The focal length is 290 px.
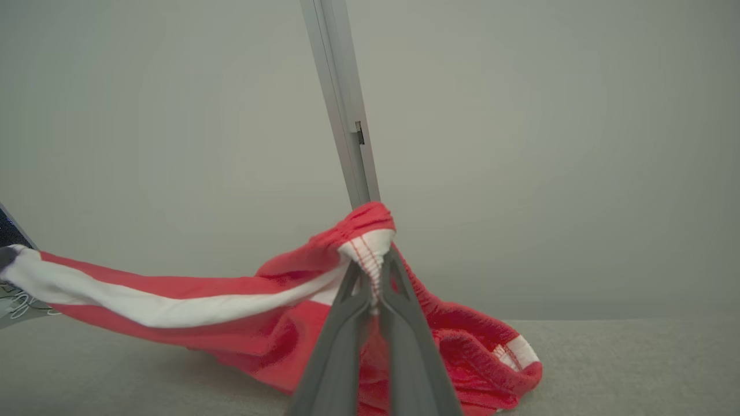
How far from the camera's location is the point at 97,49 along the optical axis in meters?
0.471

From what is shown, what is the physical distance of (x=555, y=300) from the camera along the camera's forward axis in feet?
1.762

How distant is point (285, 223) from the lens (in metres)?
0.596

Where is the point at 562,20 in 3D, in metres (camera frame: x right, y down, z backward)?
(0.223, -0.245, -0.319)

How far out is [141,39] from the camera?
1.465 ft

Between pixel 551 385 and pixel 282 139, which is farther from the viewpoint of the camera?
pixel 282 139

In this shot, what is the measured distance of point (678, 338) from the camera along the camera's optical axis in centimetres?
19.5

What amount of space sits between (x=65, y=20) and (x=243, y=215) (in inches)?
17.53

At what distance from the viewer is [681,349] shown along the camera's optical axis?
18.7cm

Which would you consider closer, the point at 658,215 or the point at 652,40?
the point at 652,40

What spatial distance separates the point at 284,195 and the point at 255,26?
0.273m

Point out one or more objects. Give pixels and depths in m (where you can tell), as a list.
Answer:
- post [341,104]: 0.443 m
- garment [174,300]

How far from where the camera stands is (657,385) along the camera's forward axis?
0.553 ft

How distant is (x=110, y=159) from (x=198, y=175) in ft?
0.716

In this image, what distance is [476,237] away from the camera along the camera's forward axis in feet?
1.645

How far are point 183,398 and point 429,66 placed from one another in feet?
1.469

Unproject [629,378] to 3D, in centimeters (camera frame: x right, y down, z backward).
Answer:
(16.7, 9.5, -17.6)

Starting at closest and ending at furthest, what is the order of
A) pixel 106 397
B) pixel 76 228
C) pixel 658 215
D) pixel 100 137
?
pixel 106 397 < pixel 658 215 < pixel 100 137 < pixel 76 228
